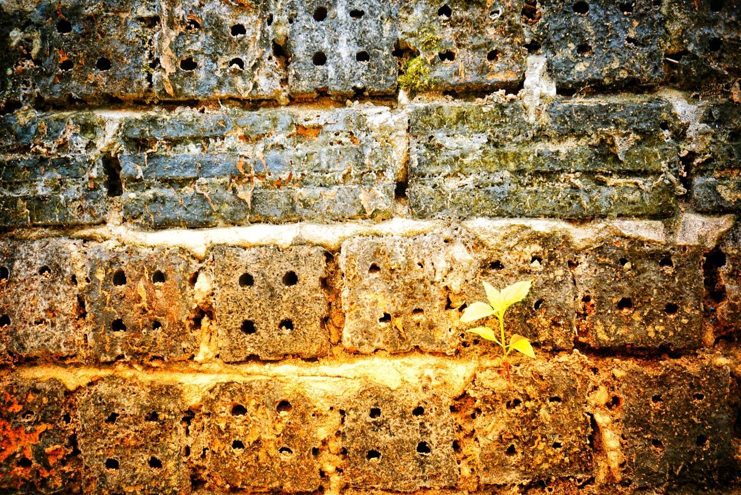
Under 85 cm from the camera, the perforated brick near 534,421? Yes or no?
Yes
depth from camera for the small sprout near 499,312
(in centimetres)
Its depth is about 35.6 cm.
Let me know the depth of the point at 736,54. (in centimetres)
The depth is 38.6 cm.
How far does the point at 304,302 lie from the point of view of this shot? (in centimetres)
39.3 cm from the camera.
